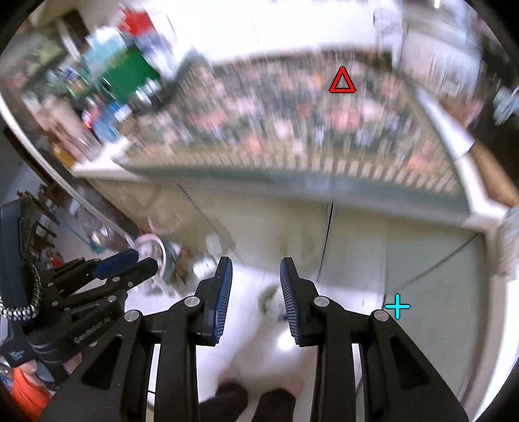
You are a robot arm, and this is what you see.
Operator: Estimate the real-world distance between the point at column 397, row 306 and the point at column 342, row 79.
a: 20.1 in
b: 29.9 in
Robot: b
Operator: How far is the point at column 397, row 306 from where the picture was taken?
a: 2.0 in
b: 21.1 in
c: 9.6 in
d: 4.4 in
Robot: b
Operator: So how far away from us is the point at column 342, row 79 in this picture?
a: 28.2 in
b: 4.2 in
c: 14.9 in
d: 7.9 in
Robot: c
